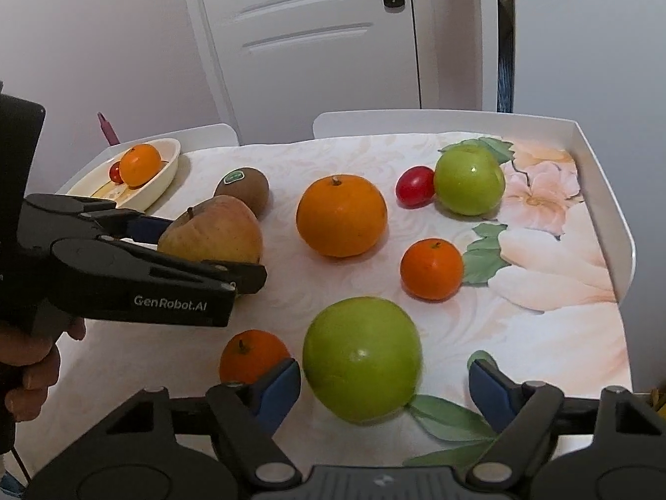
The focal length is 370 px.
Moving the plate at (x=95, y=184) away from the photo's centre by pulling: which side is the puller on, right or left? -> left
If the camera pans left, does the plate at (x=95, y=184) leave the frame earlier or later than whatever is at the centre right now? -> later
